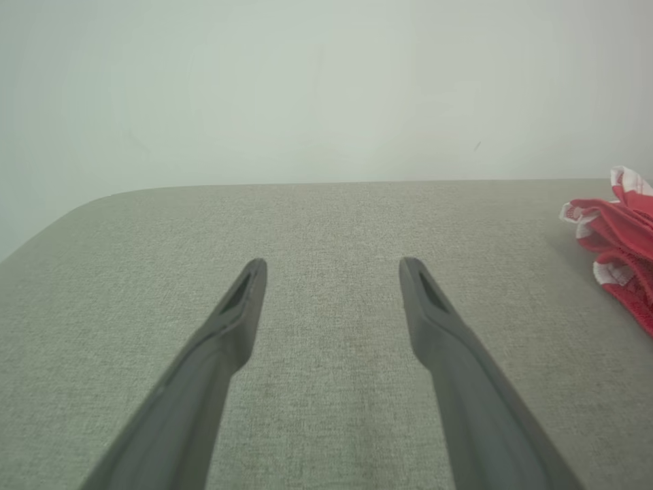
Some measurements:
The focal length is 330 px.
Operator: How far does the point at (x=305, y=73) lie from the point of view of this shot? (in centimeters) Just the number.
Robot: 52.7
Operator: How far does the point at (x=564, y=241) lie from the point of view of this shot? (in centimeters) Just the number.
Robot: 29.0
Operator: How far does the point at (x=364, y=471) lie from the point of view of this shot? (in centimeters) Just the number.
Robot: 15.0
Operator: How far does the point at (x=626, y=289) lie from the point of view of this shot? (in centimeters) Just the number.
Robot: 22.2
